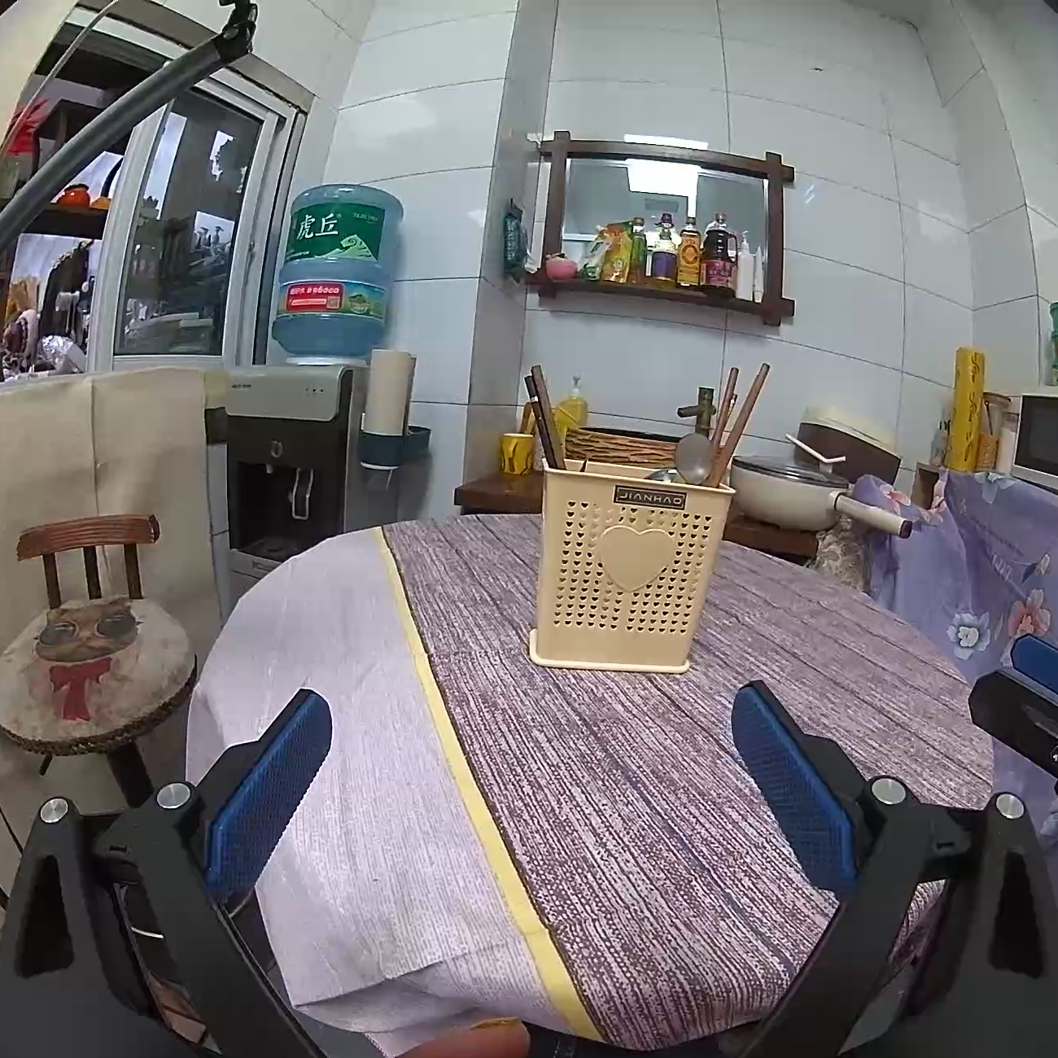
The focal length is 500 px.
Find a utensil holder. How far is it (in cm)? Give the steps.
Location: (630, 548)
Edges: (539, 561), (709, 577)
Apparent span = √((709 - 539)² + (577 - 561)²) = 171 px
True span ≈ 12.9 cm
Distance = focal length · true span / apparent span = 500 · 12.9 / 171 = 37.7 cm
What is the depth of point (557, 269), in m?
1.225
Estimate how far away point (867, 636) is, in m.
0.472
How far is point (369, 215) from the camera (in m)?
0.816
